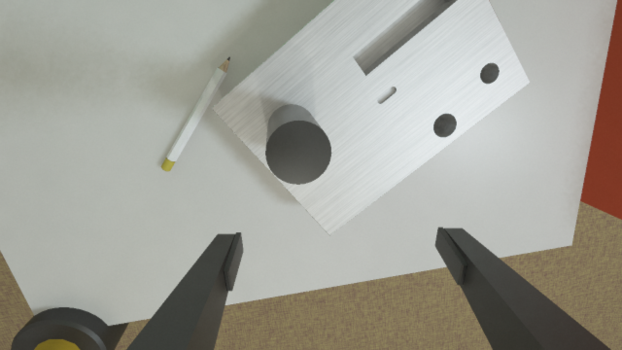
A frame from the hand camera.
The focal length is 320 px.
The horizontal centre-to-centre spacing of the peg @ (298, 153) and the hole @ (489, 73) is 156 mm.
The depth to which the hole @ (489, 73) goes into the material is 19 mm.
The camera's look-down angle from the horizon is 70°.
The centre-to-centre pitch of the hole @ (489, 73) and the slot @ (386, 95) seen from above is 81 mm.
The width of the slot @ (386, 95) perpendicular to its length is 5 mm.
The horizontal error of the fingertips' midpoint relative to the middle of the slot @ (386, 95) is 73 mm.
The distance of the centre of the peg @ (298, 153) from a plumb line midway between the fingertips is 18 mm.
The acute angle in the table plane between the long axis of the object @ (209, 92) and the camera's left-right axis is 56°.
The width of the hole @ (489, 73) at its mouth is 15 mm.
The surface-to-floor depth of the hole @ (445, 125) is 26 mm.
